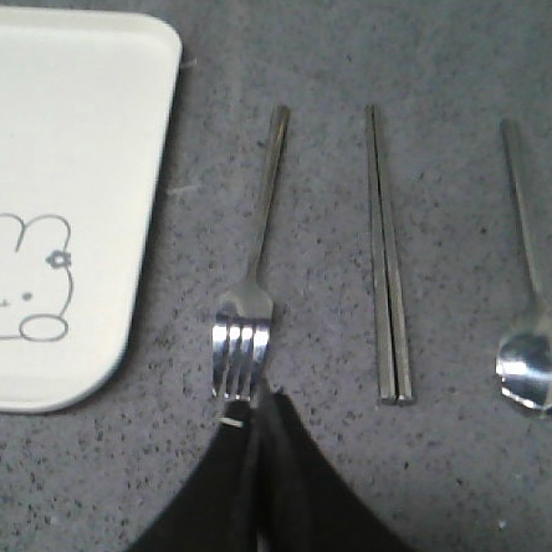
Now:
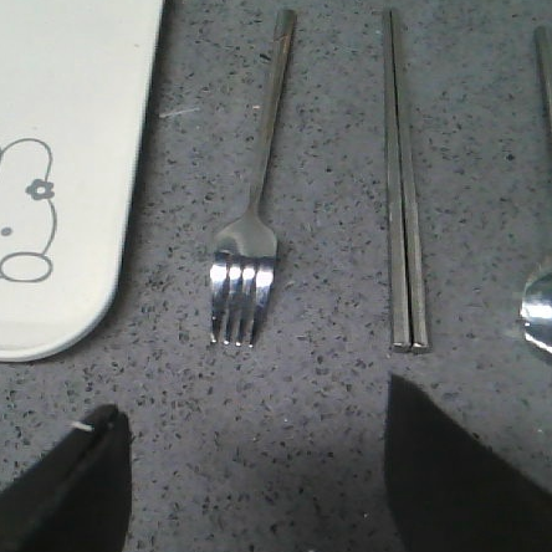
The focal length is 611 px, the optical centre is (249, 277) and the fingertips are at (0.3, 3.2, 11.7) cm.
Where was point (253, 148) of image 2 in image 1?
[251, 222]
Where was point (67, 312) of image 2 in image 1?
[81, 368]
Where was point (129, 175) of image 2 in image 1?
[140, 247]
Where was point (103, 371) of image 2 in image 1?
[112, 421]
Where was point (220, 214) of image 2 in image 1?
[221, 280]
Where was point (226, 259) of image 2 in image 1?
[227, 320]
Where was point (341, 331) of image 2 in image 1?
[332, 385]
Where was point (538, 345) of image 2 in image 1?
[514, 398]
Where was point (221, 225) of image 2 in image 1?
[222, 290]
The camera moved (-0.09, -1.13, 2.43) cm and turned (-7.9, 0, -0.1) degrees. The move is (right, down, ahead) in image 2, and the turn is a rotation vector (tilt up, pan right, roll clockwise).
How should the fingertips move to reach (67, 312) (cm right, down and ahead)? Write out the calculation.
Match in image 1: (81, 368)
Lens distortion: small
With the camera's turn undone = (81, 368) rotated by (7.9, 0, 0.1) degrees = (83, 283)
Shift in y = 283 − 312 = -29 px
Pixels from centre = 283 − 277 = 6 px
Depth = (focal length × move down − pixels from centre × move ahead) ÷ shift = (611 × (-1.13) − 6 × 2.43) ÷ (-29) = (-690.43 − 14.58) ÷ (-29) = -705.01 ÷ (-29) = 24.3 cm
Right of the camera = (x − centre x) × depth ÷ focal length = (67 − 249) × 24.3 ÷ 611 = -7.2 cm
Down from the camera = (y − centre y) × depth ÷ focal length = (312 − 277) × 24.3 ÷ 611 = 1.4 cm
Offset = (right, down, depth) − fingertips = (-7.2, 1.4, 24.3) − (0.3, 3.2, 11.7) = (-7.5, -1.8, 12.6) cm
If I closed now, would that point be between the fingertips? no
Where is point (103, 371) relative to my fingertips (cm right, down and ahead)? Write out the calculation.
Match in image 1: (112, 421)
Lens distortion: small
With the camera's turn undone = (112, 421) rotated by (7.9, 0, 0.1) degrees = (115, 334)
Shift in y = 334 − 371 = -37 px
Pixels from centre = 334 − 277 = 57 px
Depth = (focal length × move down − pixels from centre × move ahead) ÷ shift = (611 × (-1.13) − 57 × 2.43) ÷ (-37) = (-690.43 − 138.51) ÷ (-37) = -828.94 ÷ (-37) = 22.4 cm
Right of the camera = (x − centre x) × depth ÷ focal length = (103 − 249) × 22.4 ÷ 611 = -5.4 cm
Down from the camera = (y − centre y) × depth ÷ focal length = (371 − 277) × 22.4 ÷ 611 = 3.4 cm
Offset = (right, down, depth) − fingertips = (-5.4, 3.4, 22.4) − (0.3, 3.2, 11.7) = (-5.7, 0.2, 10.7) cm
If I closed now, would that point be between the fingertips? no
